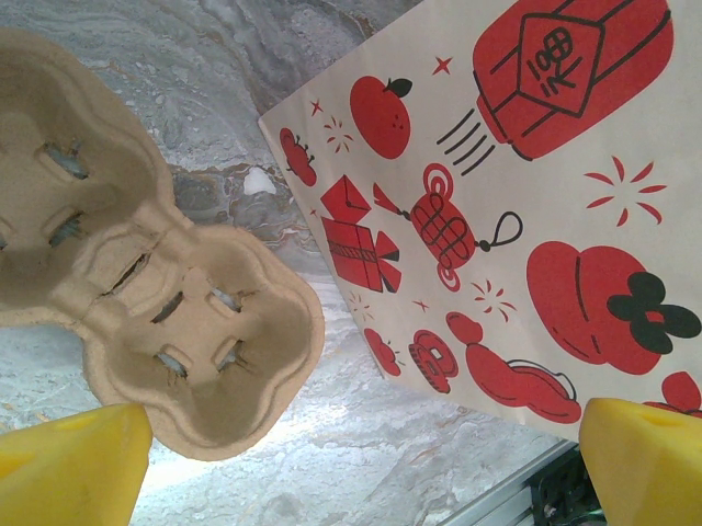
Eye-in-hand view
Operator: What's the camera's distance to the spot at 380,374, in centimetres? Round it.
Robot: 33
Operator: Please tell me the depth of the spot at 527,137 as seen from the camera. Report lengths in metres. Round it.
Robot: 0.15
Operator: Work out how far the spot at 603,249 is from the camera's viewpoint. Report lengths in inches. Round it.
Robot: 6
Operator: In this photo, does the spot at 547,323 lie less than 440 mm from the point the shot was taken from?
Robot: yes
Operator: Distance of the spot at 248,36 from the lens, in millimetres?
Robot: 273
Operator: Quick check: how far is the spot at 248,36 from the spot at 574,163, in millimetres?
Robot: 225
